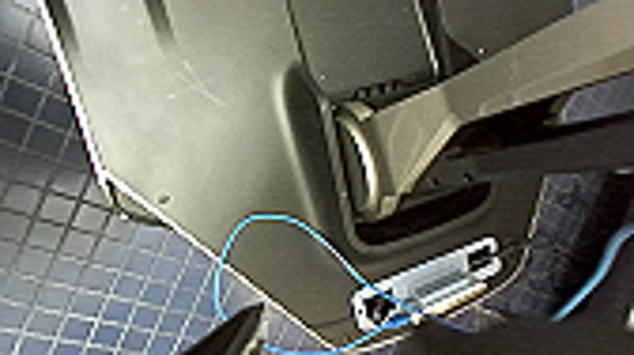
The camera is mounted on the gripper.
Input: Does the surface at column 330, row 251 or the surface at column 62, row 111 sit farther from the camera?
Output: surface at column 62, row 111
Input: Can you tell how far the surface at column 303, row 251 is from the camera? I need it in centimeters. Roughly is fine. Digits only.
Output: 38
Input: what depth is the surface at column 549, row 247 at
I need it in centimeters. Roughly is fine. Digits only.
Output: 101
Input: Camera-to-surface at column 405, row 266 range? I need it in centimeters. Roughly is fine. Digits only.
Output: 42
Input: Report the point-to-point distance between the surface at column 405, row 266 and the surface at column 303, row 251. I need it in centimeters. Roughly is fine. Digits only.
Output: 14
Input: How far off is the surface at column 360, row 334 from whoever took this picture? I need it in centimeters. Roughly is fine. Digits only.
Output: 41
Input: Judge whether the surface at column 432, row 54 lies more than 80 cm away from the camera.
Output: No
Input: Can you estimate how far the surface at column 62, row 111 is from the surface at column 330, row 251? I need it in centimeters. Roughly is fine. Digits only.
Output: 50
